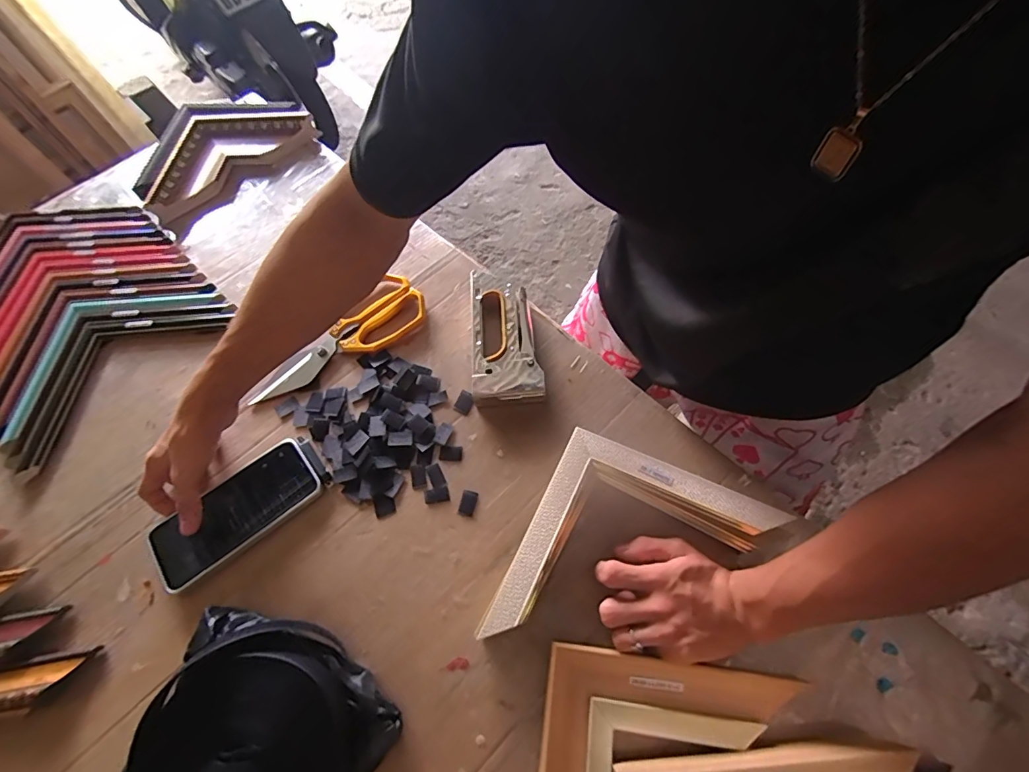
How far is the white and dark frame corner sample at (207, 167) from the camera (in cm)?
73.7
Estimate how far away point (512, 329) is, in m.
0.524
